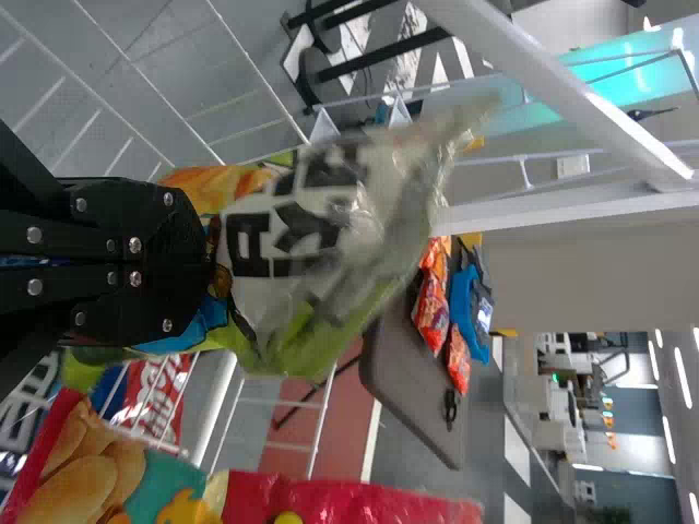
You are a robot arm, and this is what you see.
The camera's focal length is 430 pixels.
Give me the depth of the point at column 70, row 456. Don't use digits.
nineteen centimetres
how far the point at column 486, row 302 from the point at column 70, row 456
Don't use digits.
one hundred fifty-four centimetres
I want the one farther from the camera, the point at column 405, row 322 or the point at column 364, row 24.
the point at column 364, row 24
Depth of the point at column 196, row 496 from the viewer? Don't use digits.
nineteen centimetres
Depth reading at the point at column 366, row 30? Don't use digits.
two hundred ninety-nine centimetres
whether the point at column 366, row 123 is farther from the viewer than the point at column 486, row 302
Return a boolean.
true
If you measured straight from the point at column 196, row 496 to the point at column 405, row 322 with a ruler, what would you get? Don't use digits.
ninety-three centimetres
